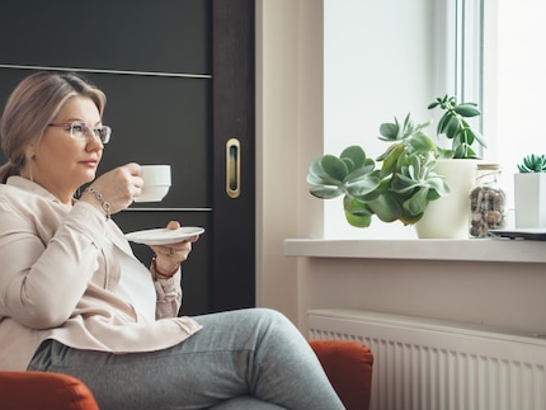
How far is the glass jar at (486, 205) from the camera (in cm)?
222.7
